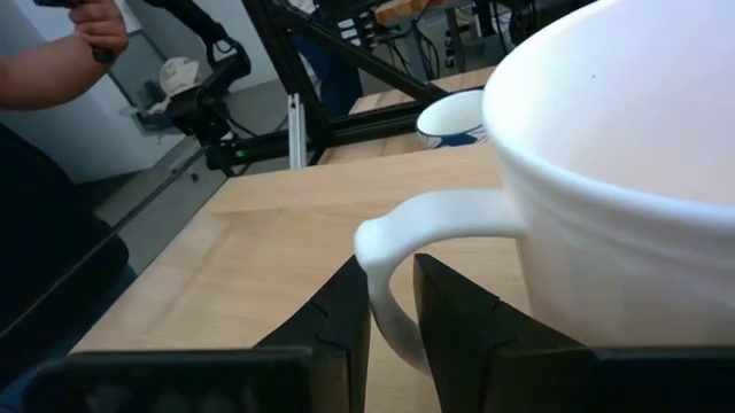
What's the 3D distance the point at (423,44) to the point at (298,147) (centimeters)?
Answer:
Roughly 119.7 centimeters.
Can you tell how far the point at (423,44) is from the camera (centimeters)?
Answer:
Estimated at 157.2 centimeters.
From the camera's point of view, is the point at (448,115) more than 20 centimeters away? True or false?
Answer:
true
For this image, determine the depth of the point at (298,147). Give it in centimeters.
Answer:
Around 58.6 centimeters.
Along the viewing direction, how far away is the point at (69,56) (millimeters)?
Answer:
I'd say 652 millimeters.
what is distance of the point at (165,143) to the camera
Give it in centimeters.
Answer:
Approximately 352.7 centimeters.
